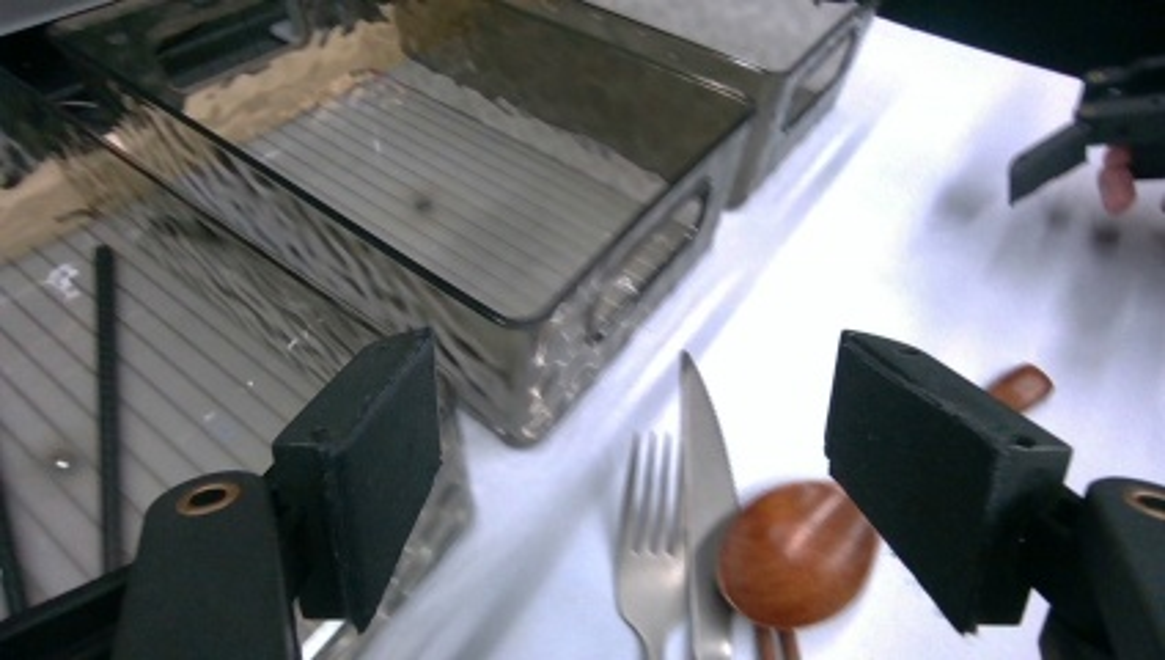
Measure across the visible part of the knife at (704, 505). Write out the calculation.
True size ≈ 1.9 cm
Edge pixels: (685, 506), (737, 504)
Size in the image = √((737 − 685)² + (506 − 504)²) = 52 px
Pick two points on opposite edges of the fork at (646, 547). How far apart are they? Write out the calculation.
True size ≈ 2.2 cm
Edge pixels: (619, 547), (682, 547)
Size in the image = 682 − 619 = 63 px
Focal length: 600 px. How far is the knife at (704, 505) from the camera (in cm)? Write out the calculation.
Depth = focal length × true size / size in the image = 600 × 1.9 / 52 = 21.9 cm
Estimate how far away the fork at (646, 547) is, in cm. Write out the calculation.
Depth = focal length × true size / size in the image = 600 × 2.2 / 63 = 21.0 cm
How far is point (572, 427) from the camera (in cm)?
23.2
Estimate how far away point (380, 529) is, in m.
0.076
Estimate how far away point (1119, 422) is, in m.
0.251
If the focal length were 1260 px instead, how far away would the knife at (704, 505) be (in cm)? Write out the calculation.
Depth = focal length × true size / size in the image = 1260 × 1.9 / 52 = 46.0 cm
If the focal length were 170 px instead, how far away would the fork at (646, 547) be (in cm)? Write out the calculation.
Depth = focal length × true size / size in the image = 170 × 2.2 / 63 = 5.9 cm
